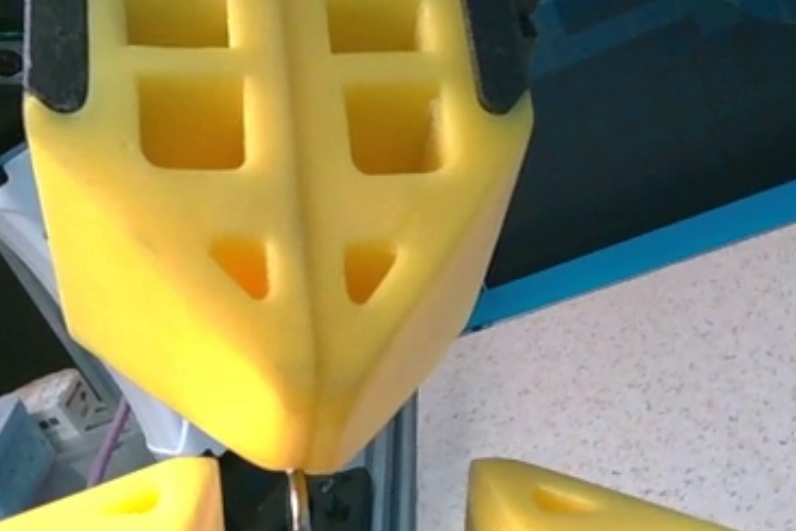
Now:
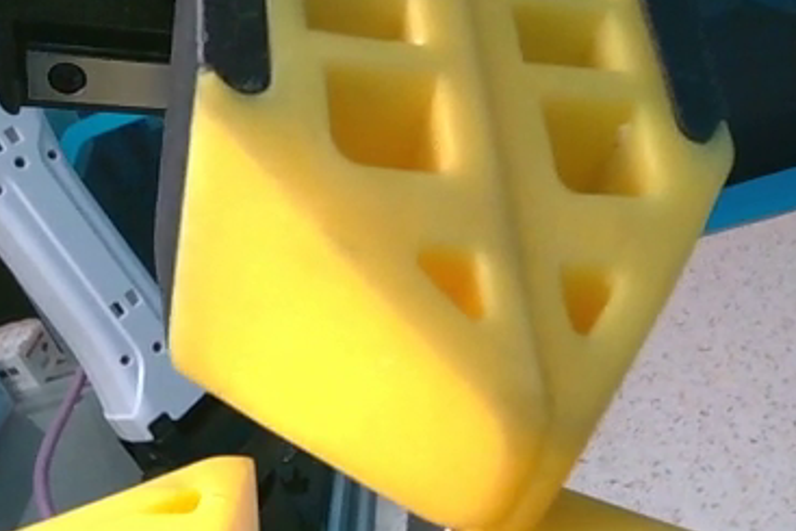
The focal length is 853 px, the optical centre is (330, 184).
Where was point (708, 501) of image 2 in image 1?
[742, 504]
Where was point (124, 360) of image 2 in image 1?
hidden
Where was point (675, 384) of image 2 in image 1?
[703, 393]
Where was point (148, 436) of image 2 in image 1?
hidden
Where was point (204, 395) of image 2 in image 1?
hidden
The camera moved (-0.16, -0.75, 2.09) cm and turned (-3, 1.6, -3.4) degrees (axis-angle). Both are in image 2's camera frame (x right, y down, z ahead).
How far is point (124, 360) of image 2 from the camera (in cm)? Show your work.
Match in image 1: hidden, so can't triangulate
Depth ≈ 44.9 cm
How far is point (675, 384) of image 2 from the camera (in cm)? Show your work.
Match in image 1: (703, 393)
Lens distortion: small
With the camera's turn undone = (703, 393) rotated by (3, -1.6, 3.4) degrees = (659, 365)
Disparity in y = 365 - 384 = -19 px
Pixels from centre = 365 - 184 = 181 px
Depth = (focal length · move down - pixels from centre · move ahead) / disparity = (853 · (-0.75) - 181 · 2.09) / (-19) = (-639.75 - 378.29) / (-19) = -1018.04 / (-19) = 53.6 cm
